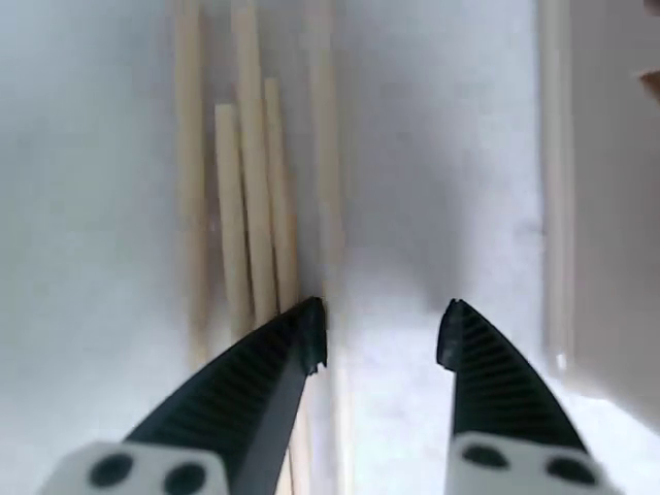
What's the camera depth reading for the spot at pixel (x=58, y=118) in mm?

131 mm.

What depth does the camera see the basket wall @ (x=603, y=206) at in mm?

141 mm.

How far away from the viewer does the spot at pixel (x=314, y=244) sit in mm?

143 mm.

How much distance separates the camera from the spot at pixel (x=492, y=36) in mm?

135 mm.

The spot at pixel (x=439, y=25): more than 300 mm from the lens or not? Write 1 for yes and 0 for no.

0

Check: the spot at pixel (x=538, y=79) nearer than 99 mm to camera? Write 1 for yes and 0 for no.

0

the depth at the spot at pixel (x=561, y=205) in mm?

147 mm.

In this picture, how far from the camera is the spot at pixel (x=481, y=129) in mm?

140 mm.

